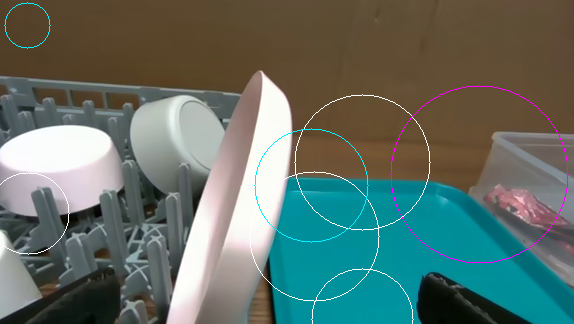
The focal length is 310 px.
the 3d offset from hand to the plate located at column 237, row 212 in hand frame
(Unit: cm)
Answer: Left: 1.2 centimetres, up: 0.8 centimetres, forward: 2.8 centimetres
